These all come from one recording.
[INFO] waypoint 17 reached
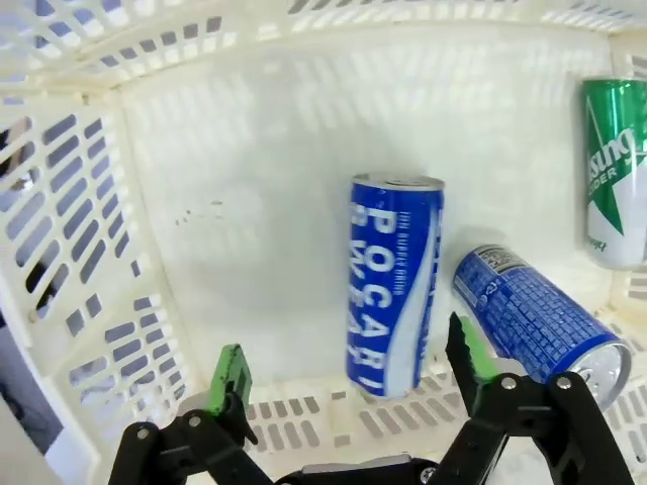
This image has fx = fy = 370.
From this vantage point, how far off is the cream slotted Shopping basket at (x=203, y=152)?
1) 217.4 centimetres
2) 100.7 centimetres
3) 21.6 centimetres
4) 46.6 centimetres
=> 3
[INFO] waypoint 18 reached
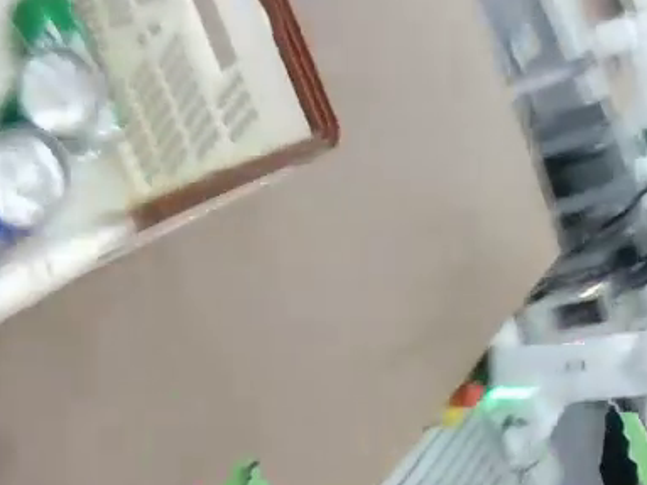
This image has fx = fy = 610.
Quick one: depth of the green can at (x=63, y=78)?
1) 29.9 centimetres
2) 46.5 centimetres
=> 1
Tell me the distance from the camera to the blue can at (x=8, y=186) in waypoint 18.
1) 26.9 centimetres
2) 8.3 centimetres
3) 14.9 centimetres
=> 1
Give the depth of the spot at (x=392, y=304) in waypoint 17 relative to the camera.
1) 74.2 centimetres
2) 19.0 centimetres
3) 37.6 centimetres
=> 2
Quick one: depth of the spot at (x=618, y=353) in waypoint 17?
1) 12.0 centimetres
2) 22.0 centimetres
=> 1
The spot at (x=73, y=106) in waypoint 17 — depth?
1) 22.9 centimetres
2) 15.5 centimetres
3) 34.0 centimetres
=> 2
